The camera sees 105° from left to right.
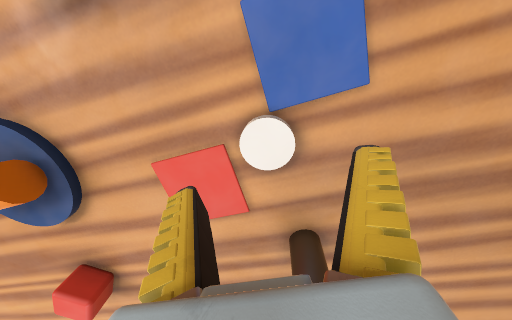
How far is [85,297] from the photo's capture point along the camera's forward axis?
0.304 meters

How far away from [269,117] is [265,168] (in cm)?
5.8

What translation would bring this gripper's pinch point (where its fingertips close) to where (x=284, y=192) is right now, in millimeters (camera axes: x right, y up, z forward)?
(24, -24, 113)

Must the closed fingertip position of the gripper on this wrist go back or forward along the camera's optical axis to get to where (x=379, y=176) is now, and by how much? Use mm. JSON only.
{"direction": "back", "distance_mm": 51}

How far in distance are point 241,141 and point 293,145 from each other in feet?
0.183

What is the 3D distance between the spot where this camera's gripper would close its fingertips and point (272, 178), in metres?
0.106

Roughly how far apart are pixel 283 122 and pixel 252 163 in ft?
0.187

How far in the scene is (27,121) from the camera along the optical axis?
24.0 cm

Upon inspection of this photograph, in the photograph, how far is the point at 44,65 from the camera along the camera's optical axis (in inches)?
8.27

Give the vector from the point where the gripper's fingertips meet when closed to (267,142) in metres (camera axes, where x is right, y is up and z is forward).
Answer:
(0.000, 0.036, 0.072)

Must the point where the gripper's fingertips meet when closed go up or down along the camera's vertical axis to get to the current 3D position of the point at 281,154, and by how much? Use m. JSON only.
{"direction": "up", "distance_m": 0.023}

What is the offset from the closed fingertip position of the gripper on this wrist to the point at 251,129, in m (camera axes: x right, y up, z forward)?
(-0.017, 0.049, 0.067)

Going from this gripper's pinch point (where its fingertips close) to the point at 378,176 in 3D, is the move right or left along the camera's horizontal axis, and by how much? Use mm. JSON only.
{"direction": "right", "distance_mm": 43}

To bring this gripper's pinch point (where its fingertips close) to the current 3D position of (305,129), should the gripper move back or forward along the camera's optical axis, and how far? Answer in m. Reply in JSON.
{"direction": "forward", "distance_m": 0.077}

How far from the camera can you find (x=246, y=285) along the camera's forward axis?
54 millimetres

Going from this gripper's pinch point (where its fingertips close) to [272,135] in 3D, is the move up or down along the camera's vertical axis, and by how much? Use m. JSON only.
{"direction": "up", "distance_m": 0.043}

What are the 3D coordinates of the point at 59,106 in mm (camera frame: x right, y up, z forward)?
(-227, 62, 228)

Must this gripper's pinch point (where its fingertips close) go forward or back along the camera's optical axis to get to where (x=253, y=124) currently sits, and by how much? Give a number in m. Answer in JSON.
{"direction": "forward", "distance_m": 0.065}

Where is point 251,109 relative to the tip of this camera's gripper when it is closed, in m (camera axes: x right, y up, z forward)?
(-0.017, 0.072, 0.073)

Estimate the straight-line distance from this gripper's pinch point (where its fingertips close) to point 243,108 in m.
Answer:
0.106
